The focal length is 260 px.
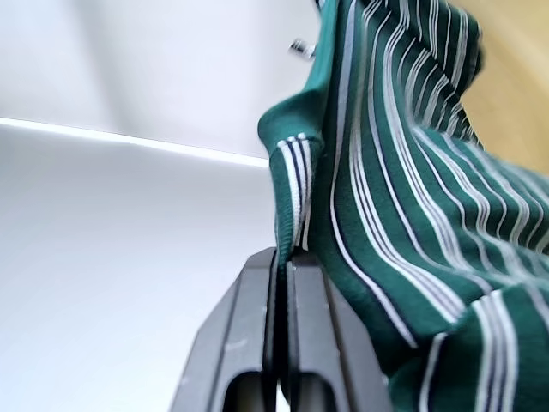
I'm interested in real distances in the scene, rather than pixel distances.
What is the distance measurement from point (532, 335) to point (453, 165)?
0.353ft

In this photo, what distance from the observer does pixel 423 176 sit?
132 mm

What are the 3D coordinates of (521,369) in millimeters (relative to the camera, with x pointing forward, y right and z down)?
(64, 61, 37)

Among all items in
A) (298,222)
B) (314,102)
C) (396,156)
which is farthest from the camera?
(396,156)

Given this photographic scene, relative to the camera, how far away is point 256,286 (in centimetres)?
6.5

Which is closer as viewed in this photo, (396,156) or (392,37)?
(396,156)

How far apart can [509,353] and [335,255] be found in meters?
0.05

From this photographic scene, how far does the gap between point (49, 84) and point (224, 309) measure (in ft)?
4.25

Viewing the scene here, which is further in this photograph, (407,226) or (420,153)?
(420,153)

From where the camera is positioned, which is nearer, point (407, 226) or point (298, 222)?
point (298, 222)

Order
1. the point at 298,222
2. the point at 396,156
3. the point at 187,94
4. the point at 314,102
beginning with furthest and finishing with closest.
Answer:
the point at 187,94, the point at 396,156, the point at 314,102, the point at 298,222

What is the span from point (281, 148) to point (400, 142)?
86 millimetres

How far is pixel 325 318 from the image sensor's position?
58 millimetres

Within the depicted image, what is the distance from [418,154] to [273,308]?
4.90 inches

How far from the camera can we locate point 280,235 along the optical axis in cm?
7.8

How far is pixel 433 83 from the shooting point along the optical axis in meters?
0.18

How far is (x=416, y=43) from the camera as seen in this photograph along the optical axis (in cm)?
17.9

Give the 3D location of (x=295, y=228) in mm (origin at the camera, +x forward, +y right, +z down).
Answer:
(77, 5, 2)

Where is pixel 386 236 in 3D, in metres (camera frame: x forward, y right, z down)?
(0.106, 0.044, 0.005)

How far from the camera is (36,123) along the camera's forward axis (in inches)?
40.02

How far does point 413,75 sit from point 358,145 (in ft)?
0.30

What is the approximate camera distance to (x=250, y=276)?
6.8cm

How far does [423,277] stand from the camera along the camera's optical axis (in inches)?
3.48
